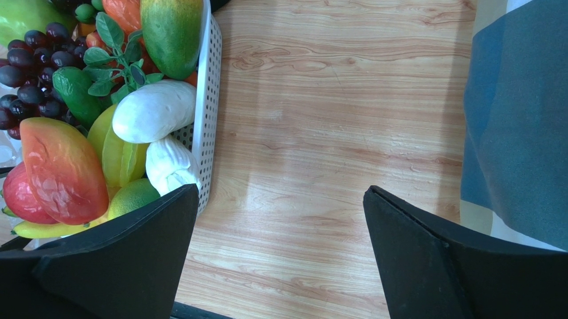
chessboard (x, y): no chessboard in this image
fingertips to the pillow along approach axis (cm): 7.3
